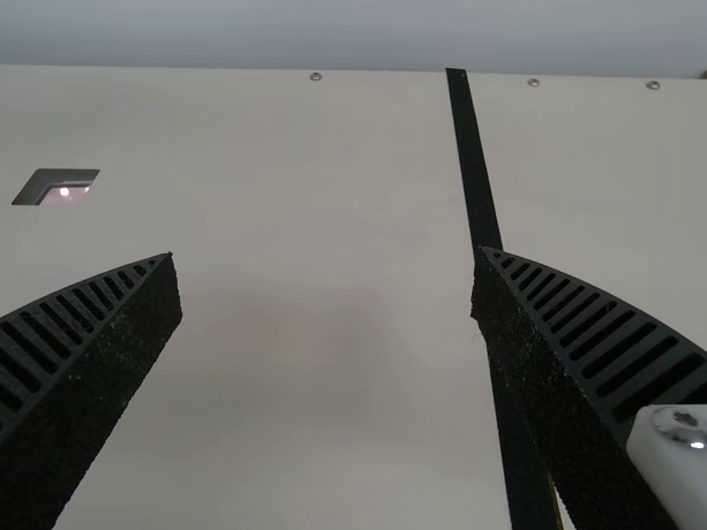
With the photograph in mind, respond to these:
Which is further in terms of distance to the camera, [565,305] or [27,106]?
[27,106]

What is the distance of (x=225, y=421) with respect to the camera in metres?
0.279

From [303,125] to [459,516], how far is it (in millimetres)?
380

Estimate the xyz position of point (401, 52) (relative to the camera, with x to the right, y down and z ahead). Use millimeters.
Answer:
(61, -269, 571)

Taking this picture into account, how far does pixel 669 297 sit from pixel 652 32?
0.379 meters

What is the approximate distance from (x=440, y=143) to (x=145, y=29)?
408mm

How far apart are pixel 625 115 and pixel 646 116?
22 millimetres

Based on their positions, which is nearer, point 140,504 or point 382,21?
point 140,504

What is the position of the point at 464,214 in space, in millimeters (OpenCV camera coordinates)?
(95, -43, 389)

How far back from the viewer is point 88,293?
0.322 feet

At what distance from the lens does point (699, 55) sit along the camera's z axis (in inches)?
21.65

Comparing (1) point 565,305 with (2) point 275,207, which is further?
(2) point 275,207

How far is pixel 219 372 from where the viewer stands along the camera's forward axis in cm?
30.0

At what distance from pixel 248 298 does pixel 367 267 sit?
0.093 meters

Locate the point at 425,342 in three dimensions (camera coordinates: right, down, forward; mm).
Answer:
(49, 54, 313)

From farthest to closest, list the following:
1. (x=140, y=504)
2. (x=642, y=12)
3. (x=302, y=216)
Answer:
(x=642, y=12)
(x=302, y=216)
(x=140, y=504)

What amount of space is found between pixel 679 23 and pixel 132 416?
686 millimetres

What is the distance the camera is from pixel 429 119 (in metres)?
0.476

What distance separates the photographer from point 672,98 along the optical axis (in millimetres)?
501

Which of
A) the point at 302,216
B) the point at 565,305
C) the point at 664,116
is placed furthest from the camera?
the point at 664,116

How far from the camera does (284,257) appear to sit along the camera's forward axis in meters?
0.361

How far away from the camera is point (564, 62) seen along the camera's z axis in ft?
1.857

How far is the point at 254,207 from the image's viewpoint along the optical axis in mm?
397
